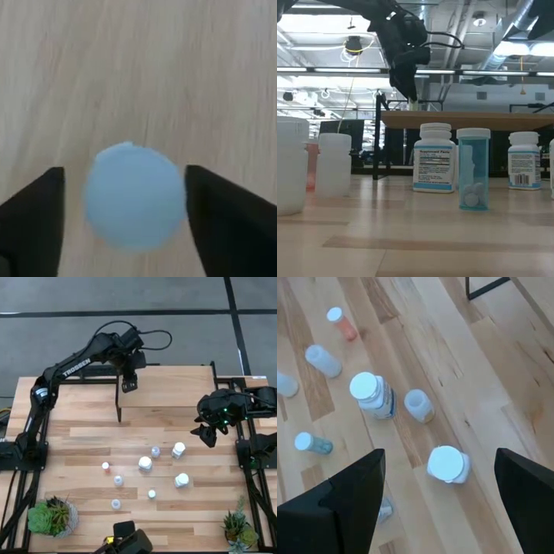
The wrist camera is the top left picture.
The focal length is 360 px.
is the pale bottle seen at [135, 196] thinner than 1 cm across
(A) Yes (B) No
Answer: (B) No
